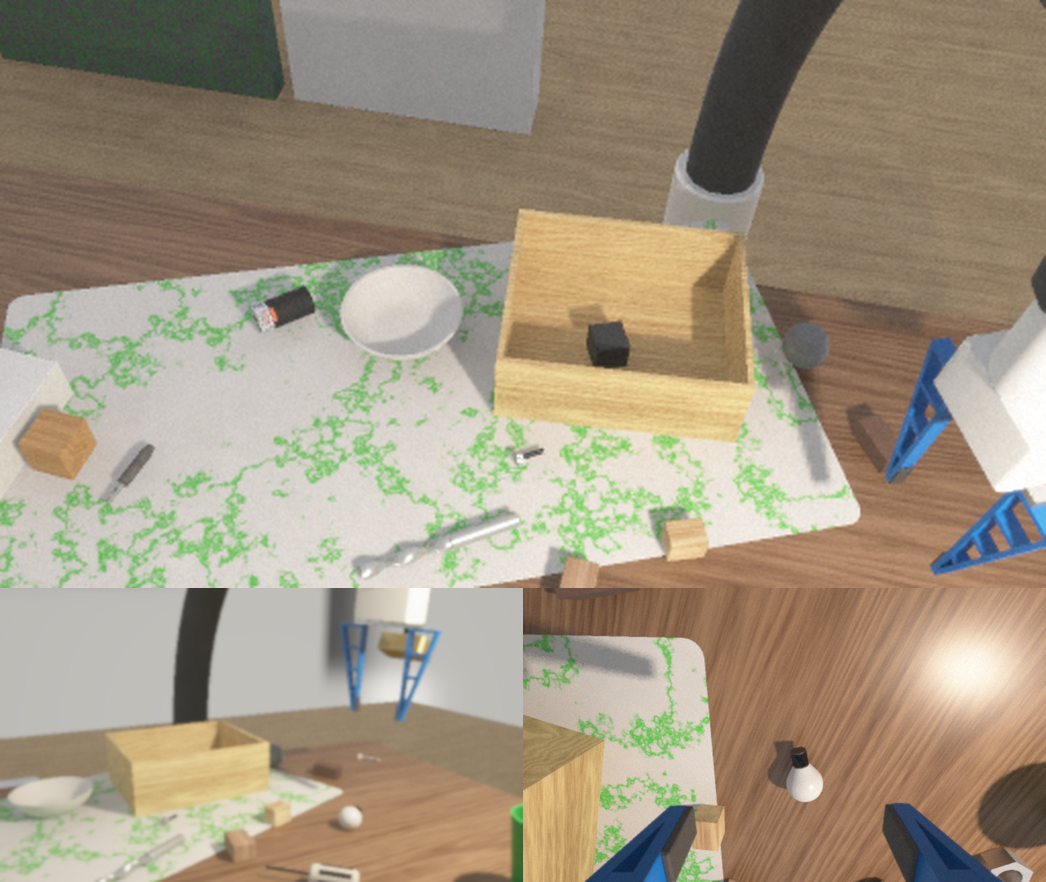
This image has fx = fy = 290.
<question>Guess how far the nut at 1003,862 is from the lens. Reply in plain English.</question>
<answer>It's 23.2 centimetres away.</answer>
<question>How far back from the lens is the block at 709,827? Reply in plain English.</question>
<answer>I'd say 22.6 centimetres.</answer>
<question>What's the depth of pixel 999,671 in this frame? Reply in plain English.</question>
<answer>That's 19.1 centimetres.</answer>
<question>How far from the camera would you say the bulb at 803,777 is? Reply in plain English.</question>
<answer>Roughly 20.4 centimetres.</answer>
<question>What distance is pixel 855,781 from the camera at? Reply in plain English.</question>
<answer>I'd say 22.8 centimetres.</answer>
<question>How far from the camera would you say pixel 635,777 is? Reply in plain English.</question>
<answer>Looks like 24.0 centimetres.</answer>
<question>Is pixel 979,754 nearer than 50 centimetres to the camera or not? Write 1 for yes and 0 for no.</question>
<answer>1</answer>
